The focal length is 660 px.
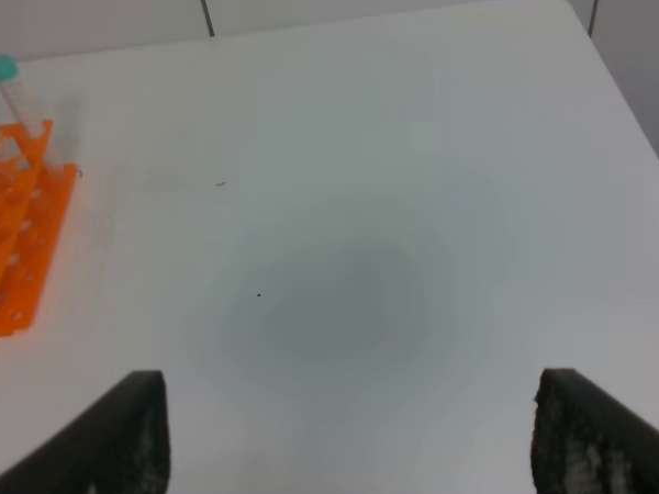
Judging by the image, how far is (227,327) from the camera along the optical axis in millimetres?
443

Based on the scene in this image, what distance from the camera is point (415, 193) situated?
506 mm

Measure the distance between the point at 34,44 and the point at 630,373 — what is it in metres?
0.618

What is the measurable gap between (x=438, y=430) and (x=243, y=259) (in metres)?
0.187

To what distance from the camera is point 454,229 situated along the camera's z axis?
47.8cm

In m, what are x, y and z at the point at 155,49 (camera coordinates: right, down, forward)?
(-0.177, -0.201, 0.679)

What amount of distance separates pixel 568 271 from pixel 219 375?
23.9 cm

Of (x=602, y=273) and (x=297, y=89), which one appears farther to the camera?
(x=297, y=89)

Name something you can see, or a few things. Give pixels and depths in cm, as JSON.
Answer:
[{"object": "bare white table", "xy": [349, 234], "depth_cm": 48.6}, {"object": "rack", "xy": [9, 234], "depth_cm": 45.9}]

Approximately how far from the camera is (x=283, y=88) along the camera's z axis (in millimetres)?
613

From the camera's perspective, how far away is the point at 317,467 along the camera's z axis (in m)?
0.374

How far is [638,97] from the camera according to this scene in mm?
763

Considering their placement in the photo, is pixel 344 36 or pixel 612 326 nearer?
pixel 612 326

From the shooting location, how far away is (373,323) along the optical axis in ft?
1.419

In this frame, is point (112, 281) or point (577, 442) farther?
point (112, 281)

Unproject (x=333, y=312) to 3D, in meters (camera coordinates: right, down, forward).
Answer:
(0.003, 0.044, 0.442)

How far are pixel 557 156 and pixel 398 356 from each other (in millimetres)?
216

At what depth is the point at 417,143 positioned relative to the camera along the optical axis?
1.782 feet
